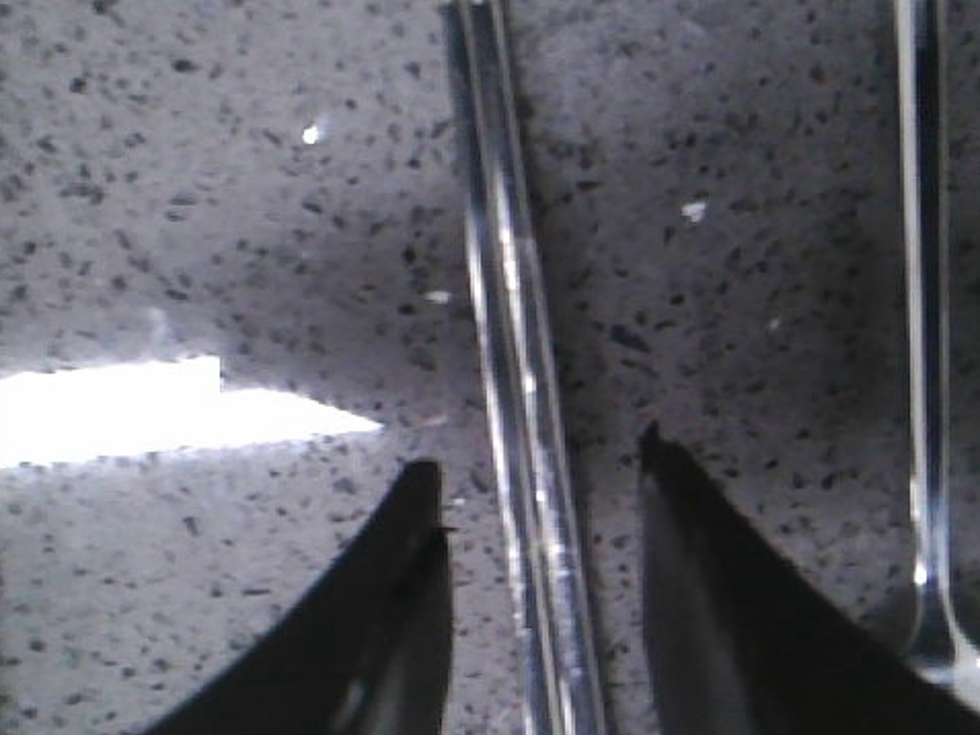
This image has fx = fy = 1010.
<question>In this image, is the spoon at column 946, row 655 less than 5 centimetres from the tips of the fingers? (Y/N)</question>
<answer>N</answer>
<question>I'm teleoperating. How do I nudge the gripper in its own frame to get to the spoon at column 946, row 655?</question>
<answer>6.4 centimetres to the right, 4.8 centimetres down, 3.3 centimetres forward</answer>
